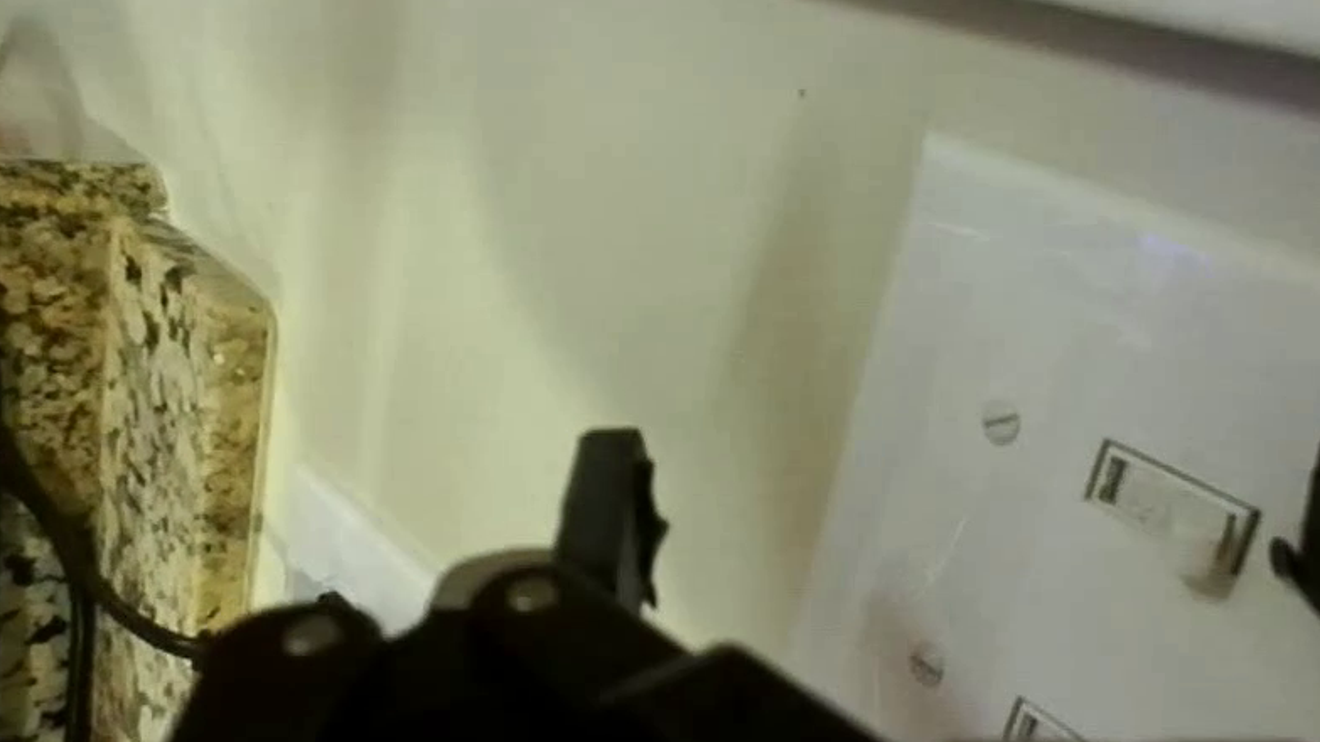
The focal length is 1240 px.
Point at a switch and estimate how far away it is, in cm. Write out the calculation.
Position in the image: (1174, 511)
Endpoints: (1087, 480), (1245, 557)
Span in pixels = √((1245 - 1087)² + (557 - 480)²) = 176 px
Actual span ≈ 2.5 cm
Depth = focal length · actual span / span in pixels = 1240 · 2.5 / 176 = 17.6 cm
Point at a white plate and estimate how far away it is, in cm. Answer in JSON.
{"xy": [1287, 358], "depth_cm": 16.6}
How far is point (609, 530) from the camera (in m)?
0.13
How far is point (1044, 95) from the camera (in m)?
0.19
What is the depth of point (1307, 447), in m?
0.17
